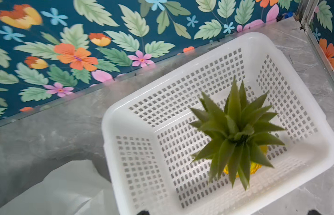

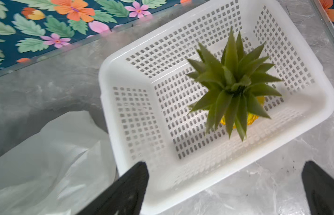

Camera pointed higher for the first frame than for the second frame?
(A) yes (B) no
A
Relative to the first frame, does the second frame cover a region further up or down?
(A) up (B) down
B
